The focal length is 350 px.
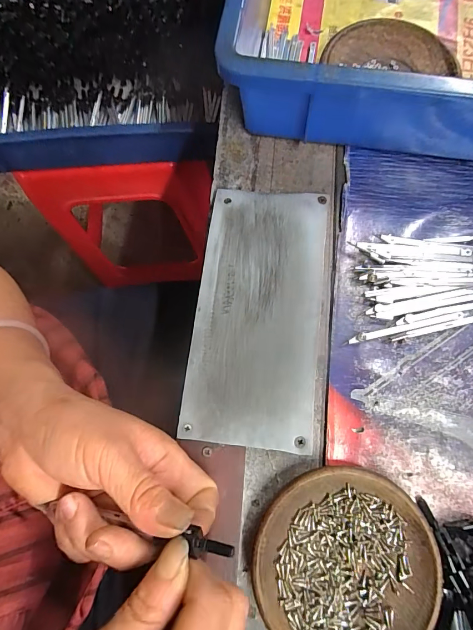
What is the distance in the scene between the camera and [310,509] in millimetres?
229

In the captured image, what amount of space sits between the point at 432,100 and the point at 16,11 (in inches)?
21.40

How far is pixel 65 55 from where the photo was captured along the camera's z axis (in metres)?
0.498

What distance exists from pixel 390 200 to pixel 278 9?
8.58 inches

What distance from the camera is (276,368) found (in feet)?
0.842

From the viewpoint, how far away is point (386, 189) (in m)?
0.293

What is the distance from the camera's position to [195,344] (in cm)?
26.3

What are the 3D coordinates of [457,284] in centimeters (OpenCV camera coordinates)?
(17.3, -2.3, 26.3)

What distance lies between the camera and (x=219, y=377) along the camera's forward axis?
0.257 metres

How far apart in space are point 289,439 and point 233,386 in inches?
2.14

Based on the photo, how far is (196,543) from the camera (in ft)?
0.572

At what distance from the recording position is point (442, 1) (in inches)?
13.03

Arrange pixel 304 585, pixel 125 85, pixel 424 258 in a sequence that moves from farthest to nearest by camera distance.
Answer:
pixel 125 85
pixel 424 258
pixel 304 585

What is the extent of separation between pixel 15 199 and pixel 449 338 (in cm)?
117.7

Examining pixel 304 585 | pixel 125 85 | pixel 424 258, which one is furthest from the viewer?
pixel 125 85

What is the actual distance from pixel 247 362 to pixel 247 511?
0.103 m

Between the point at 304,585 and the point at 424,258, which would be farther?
the point at 424,258

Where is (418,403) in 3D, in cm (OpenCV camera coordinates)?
(13.4, 6.5, 24.6)

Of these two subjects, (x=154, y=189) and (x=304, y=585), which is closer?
(x=304, y=585)

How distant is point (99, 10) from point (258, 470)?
58.1 cm

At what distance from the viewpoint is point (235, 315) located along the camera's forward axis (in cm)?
26.8

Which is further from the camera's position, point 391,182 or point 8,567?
point 391,182

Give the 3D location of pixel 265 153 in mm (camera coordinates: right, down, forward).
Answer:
(27, -139, 309)
